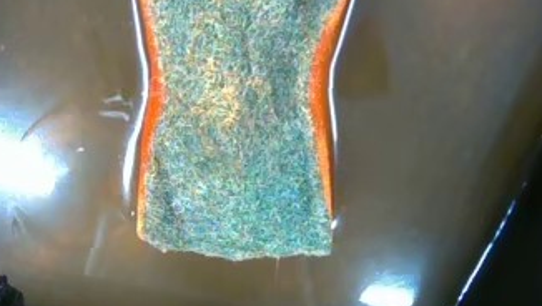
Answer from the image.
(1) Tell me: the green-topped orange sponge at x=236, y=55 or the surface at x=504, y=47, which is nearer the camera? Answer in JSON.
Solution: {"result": "green-topped orange sponge at x=236, y=55"}
